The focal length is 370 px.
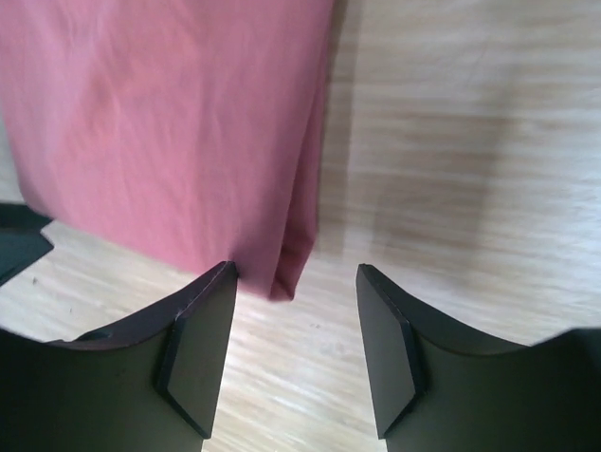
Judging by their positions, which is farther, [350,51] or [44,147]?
[44,147]

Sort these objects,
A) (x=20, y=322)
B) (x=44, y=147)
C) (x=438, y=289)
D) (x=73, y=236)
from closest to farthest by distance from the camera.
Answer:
1. (x=438, y=289)
2. (x=44, y=147)
3. (x=73, y=236)
4. (x=20, y=322)

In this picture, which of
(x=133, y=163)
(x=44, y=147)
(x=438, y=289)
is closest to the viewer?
(x=438, y=289)

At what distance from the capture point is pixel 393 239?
15.3 centimetres

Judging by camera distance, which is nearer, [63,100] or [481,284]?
[481,284]

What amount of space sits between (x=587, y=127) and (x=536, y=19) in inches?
1.39

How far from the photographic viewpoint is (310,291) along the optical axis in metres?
0.184

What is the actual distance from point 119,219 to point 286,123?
0.375ft

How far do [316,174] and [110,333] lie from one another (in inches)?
4.03

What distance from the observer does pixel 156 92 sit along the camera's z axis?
0.523 ft

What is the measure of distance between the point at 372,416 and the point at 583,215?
0.140m

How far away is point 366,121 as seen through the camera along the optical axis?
0.459ft

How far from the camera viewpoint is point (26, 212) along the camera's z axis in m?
0.245

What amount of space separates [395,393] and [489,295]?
0.257 feet

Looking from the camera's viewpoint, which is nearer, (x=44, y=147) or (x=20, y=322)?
(x=44, y=147)

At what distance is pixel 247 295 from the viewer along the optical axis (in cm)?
20.6

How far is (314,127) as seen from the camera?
0.478 ft

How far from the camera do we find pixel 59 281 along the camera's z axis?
1.008ft

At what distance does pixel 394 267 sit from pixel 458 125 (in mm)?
62

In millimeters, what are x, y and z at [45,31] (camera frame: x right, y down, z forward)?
(-125, -95, 179)

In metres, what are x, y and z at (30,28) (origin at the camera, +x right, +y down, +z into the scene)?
(-0.134, -0.098, 0.183)

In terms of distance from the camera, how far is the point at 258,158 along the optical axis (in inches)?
5.76

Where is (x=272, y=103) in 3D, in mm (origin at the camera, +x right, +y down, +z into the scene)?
(-10, -45, 137)
